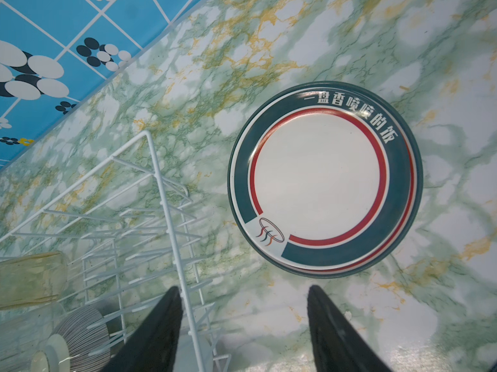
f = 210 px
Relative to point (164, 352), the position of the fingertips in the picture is higher.
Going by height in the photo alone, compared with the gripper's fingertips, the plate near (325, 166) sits higher.
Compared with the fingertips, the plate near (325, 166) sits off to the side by 9.4 centimeters to the right.
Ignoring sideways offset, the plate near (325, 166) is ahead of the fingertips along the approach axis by 15.5 centimeters.
